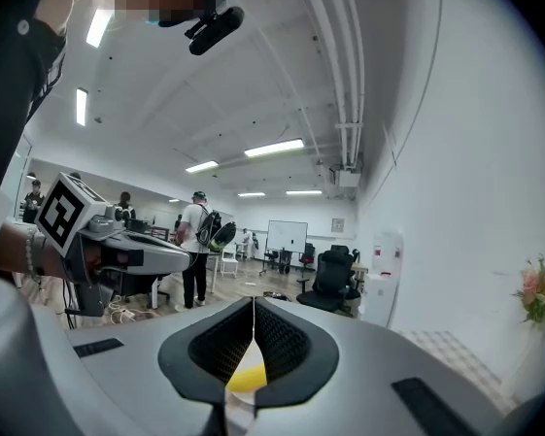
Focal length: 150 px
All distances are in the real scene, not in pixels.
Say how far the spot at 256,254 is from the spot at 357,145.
4.73 meters
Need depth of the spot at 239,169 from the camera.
4.75 meters
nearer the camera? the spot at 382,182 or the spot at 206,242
the spot at 206,242
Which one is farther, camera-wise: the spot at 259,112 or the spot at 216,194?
the spot at 216,194
